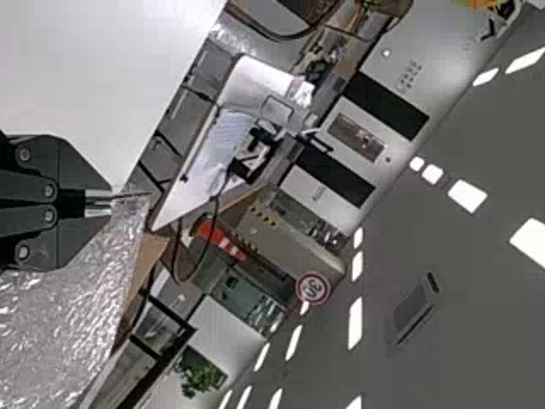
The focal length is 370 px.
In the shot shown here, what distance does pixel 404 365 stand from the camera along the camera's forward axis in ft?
11.701

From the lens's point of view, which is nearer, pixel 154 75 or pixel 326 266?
pixel 154 75

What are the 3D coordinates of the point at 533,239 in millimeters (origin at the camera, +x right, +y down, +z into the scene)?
(2077, 278, 2984)

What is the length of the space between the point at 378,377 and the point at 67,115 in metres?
4.200

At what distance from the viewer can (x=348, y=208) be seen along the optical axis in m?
10.562

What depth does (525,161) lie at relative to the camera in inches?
162.96

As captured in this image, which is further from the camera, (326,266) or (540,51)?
(326,266)

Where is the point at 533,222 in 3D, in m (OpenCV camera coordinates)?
(2.184, 0.150, 3.137)

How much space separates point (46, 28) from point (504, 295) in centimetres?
340.2

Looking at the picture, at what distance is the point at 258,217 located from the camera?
8.504 metres

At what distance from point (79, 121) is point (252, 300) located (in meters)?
12.736

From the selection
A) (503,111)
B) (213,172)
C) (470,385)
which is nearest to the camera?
(213,172)

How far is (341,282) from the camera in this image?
323.30 inches

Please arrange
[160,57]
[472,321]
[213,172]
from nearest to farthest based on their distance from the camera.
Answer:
[160,57] → [213,172] → [472,321]

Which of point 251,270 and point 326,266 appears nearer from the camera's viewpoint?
point 326,266

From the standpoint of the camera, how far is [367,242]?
27.987ft

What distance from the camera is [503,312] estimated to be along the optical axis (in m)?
2.799

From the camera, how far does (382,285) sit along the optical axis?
5.681m

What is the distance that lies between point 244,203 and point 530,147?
19.378 feet

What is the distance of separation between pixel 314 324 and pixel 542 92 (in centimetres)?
566.5

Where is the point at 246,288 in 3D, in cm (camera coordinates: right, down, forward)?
(-92.0, 290.8, 1269.2)

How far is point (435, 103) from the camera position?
373.96 inches

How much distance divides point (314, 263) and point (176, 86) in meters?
8.060
